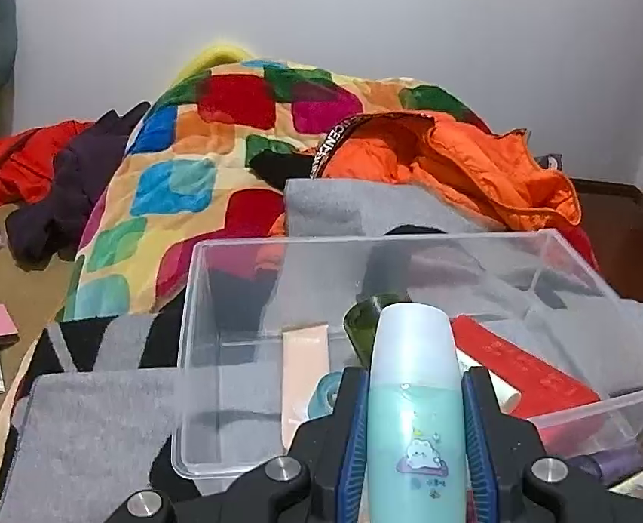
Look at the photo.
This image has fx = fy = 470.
what depth is point <635, 115> at
Options: 6.2 feet | 9.9 feet
6.2 feet
Estimate how far from the lens point <576, 90> is.
Options: 22.8 feet | 11.6 feet | 5.9 feet | 3.0 feet
5.9 feet
What depth would a depth sensor at the camera report for point <539, 215>?
Options: 2.5 feet | 1.7 feet
1.7 feet
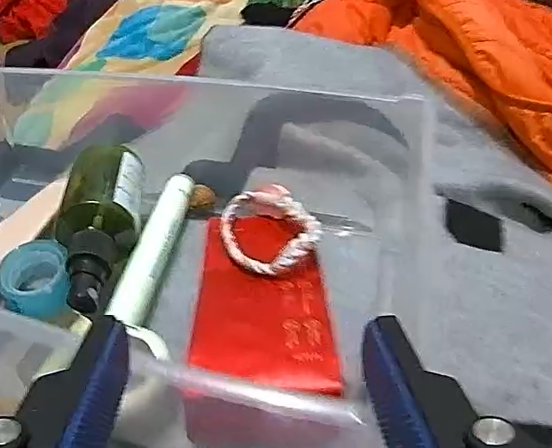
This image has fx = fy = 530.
what depth is point <216, 248> at
Options: 1.8 feet | 0.8 feet | 3.7 feet
0.8 feet
Estimate how far from the lens point <202, 58> is.
Options: 1.4 feet | 5.8 feet | 2.9 feet | 11.6 feet
1.4 feet
What depth would a depth sensor at the camera report for point <530, 207>?
Options: 1.2 feet | 0.6 feet | 0.2 feet | 0.3 feet
1.2 feet
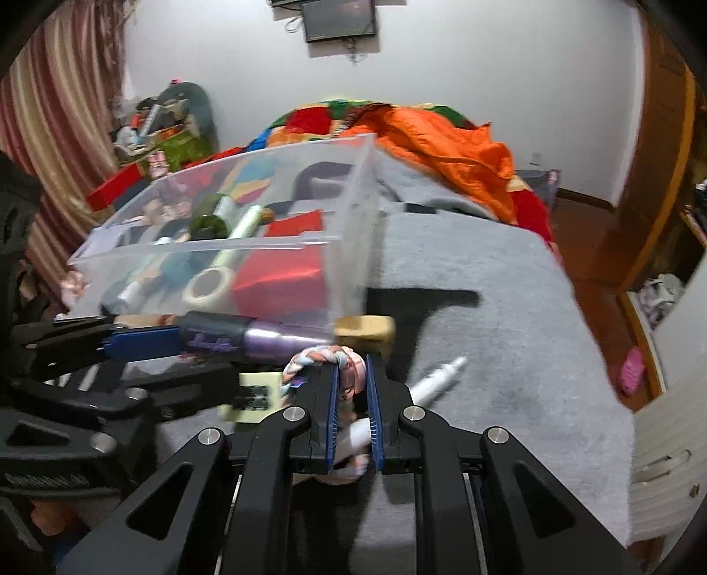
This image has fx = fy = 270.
what depth is point <518, 373> at
Options: 0.4 feet | 0.2 feet
0.4 feet
Estimate how far from the lens point <536, 292> is.
Options: 0.5 feet | 1.1 feet
0.5 feet
What depth would a depth sensor at the camera report for point <511, 384>?
0.4 feet
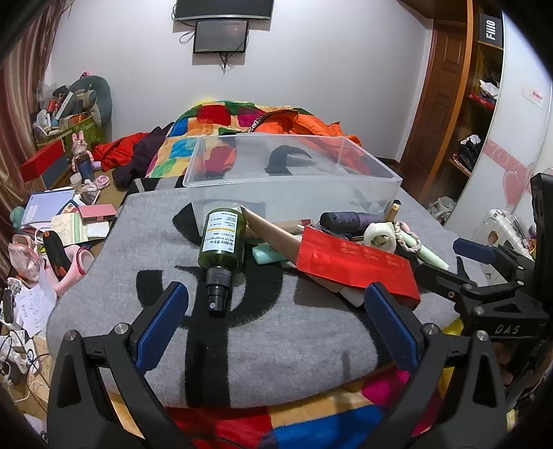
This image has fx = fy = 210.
what depth is point <292, 247> at
Options: 0.6 feet | 1.2 feet
0.6 feet
Estimate how far from the lens point <278, 369> is.
Options: 0.4 feet | 0.8 feet | 1.3 feet
0.4 feet
What depth would a depth sensor at the camera report for point <390, 232>?
Options: 0.2 feet | 0.4 feet | 0.7 feet | 1.2 feet
0.7 feet
